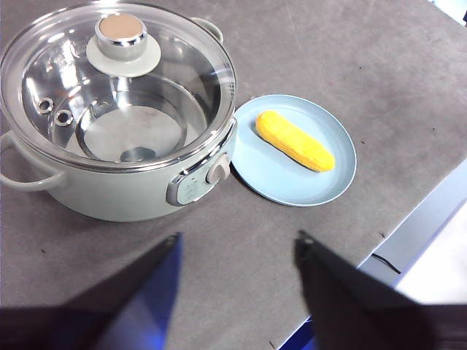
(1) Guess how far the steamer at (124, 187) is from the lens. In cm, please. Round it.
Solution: About 32cm
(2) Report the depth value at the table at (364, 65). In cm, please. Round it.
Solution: About 65cm
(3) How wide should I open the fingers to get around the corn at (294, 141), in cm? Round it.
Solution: About 5cm
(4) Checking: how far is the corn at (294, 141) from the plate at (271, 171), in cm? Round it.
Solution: About 6cm
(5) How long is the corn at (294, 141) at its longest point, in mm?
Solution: About 136mm
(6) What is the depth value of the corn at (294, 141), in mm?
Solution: About 489mm
